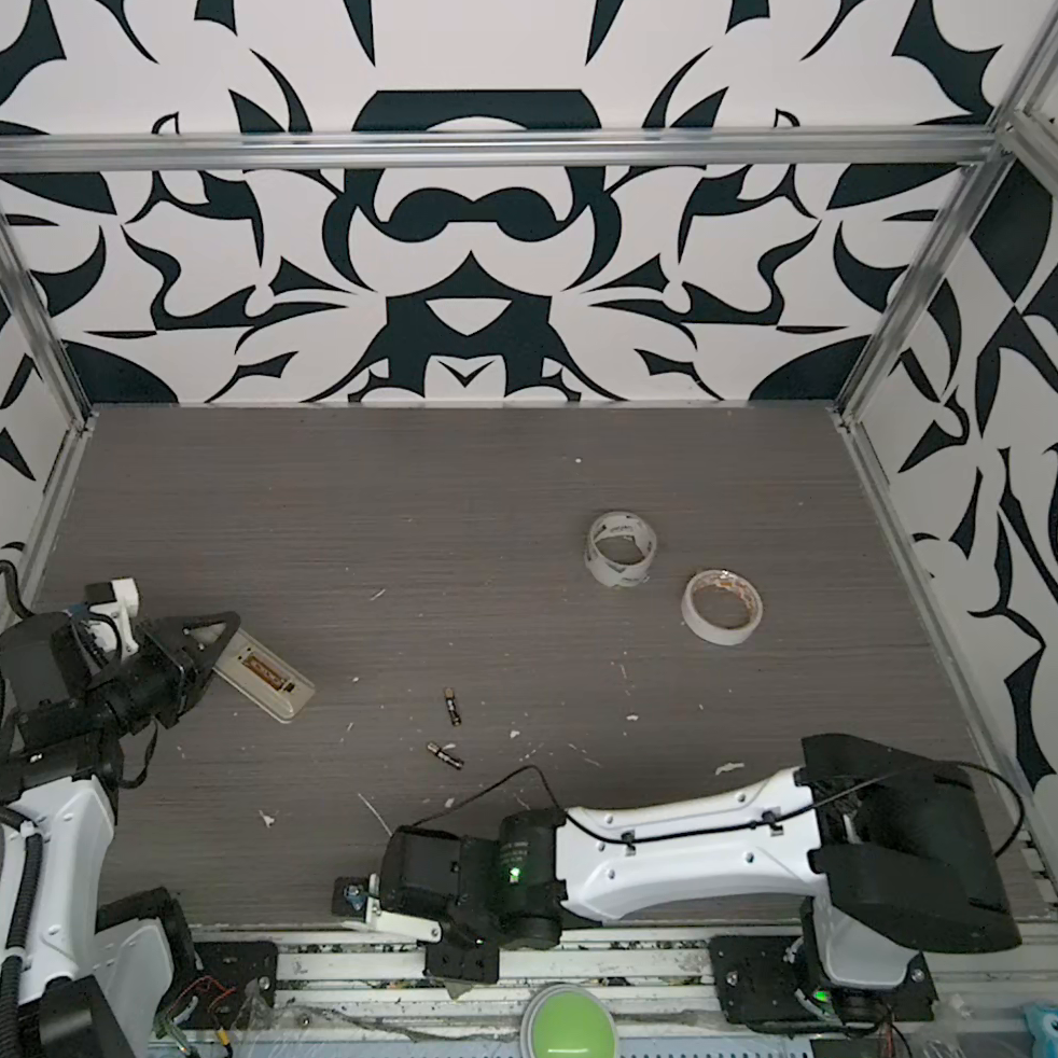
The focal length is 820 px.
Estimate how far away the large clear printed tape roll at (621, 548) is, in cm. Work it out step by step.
Edges: (593, 520), (649, 575)
Actual span ~ 10.3 cm
Span in the image = sqrt((649 - 593)**2 + (575 - 520)**2) = 78 px
Distance from the camera = focal length * actual span / span in the image = 820 * 10.3 / 78 = 108.3 cm
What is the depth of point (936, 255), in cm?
104.4
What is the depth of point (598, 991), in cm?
75.9
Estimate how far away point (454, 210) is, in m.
1.024
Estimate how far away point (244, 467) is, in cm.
121.7
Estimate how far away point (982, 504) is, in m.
0.997
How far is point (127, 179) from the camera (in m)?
0.987
